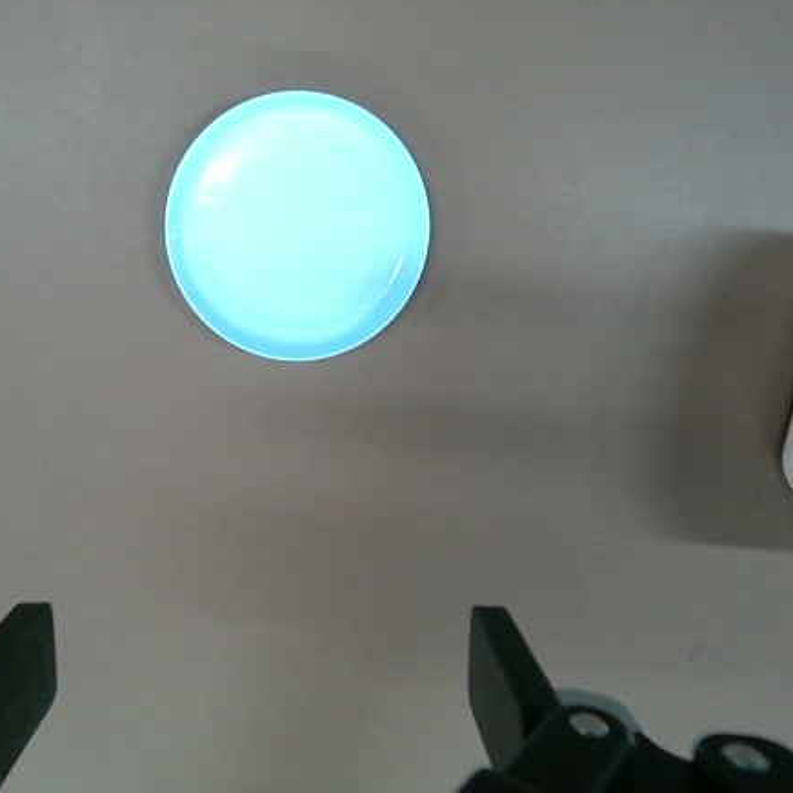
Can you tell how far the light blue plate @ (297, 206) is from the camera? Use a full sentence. From the viewpoint of this photo, the light blue plate is 50.1 cm away.
